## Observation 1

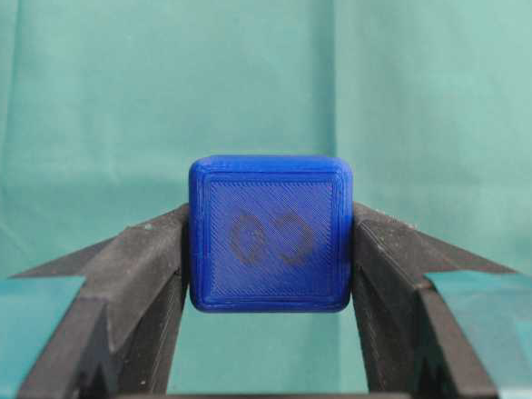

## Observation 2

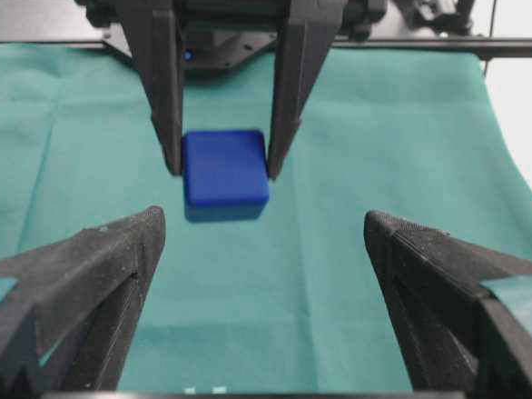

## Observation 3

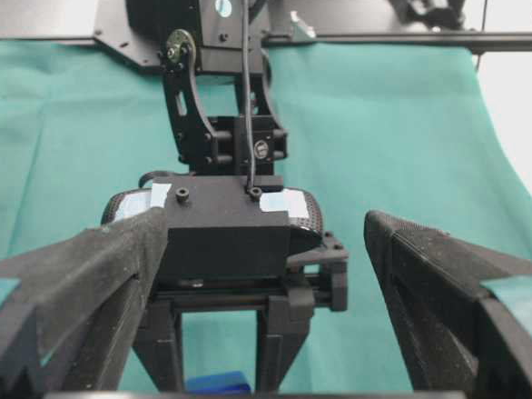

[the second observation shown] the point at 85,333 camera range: 13.0 centimeters
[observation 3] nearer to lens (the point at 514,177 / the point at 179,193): the point at 179,193
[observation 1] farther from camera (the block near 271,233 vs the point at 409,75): the point at 409,75
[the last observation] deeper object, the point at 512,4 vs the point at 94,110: the point at 512,4
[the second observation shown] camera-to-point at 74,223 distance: 50.6 centimeters
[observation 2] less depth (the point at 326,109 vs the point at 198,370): the point at 198,370
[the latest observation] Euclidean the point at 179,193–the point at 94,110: 40.4 centimeters
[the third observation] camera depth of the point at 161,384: 26.2 centimeters
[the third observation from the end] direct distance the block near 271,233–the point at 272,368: 28.8 centimeters
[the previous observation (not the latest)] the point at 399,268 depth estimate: 13.9 centimeters
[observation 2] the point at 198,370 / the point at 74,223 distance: 17.6 centimeters
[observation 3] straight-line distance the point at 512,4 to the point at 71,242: 78.7 centimeters
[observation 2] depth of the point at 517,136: 61.0 centimeters
